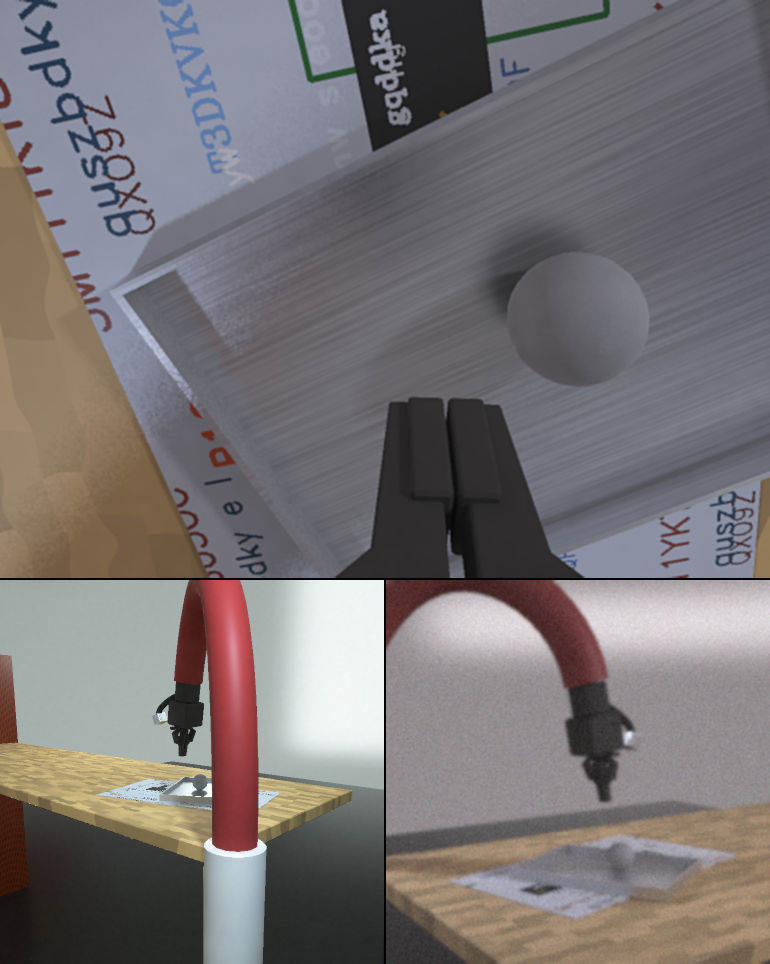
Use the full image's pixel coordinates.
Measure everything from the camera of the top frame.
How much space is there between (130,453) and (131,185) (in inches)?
4.04

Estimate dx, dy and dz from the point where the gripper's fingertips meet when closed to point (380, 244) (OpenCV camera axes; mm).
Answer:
(-11, -36, 83)

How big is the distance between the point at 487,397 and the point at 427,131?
0.097m

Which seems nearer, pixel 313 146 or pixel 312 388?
pixel 313 146

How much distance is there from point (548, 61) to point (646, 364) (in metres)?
0.109

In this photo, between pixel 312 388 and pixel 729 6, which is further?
pixel 312 388

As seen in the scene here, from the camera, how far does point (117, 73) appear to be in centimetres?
15.3

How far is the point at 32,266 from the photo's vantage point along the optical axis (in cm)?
17.5

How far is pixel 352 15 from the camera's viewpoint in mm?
150

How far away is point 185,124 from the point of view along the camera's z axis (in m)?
0.159

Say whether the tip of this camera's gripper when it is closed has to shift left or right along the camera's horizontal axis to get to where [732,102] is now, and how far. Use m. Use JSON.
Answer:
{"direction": "right", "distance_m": 0.093}

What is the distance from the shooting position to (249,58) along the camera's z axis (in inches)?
6.01

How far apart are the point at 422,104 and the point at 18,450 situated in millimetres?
190

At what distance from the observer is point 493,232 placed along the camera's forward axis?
6.77 inches

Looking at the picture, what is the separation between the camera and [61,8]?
14.6 cm

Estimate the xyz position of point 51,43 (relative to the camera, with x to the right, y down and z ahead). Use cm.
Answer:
(-9.2, -6.7, 14.9)

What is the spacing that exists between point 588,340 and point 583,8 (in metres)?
0.092

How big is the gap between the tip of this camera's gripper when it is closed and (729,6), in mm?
146

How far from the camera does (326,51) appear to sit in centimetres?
15.3

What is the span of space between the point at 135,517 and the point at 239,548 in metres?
0.043

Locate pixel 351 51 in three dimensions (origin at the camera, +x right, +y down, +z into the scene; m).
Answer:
(-0.010, -0.067, 0.153)

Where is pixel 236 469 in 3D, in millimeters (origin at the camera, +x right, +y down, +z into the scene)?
(-57, 69, 206)

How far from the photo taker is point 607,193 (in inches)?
6.64
